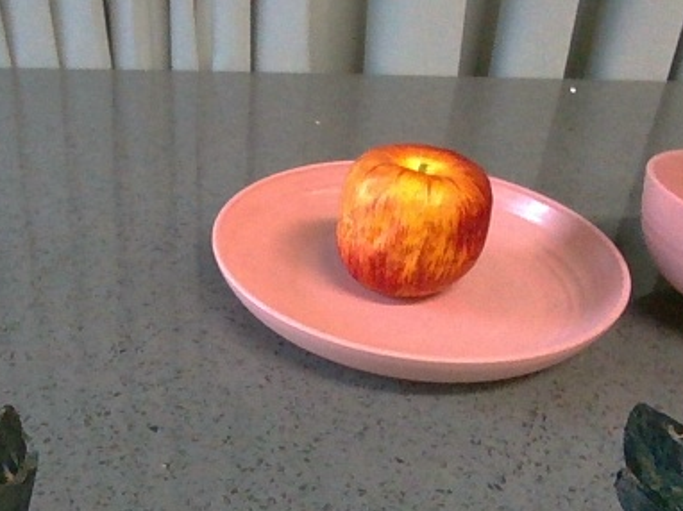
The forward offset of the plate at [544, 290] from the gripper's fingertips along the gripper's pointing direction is 21.6 centimeters.
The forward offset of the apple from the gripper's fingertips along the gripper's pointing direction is 19.4 centimeters.
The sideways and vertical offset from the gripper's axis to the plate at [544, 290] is 13.6 centimeters right and 11.4 centimeters down.
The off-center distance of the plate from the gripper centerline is 13.6 centimeters right.
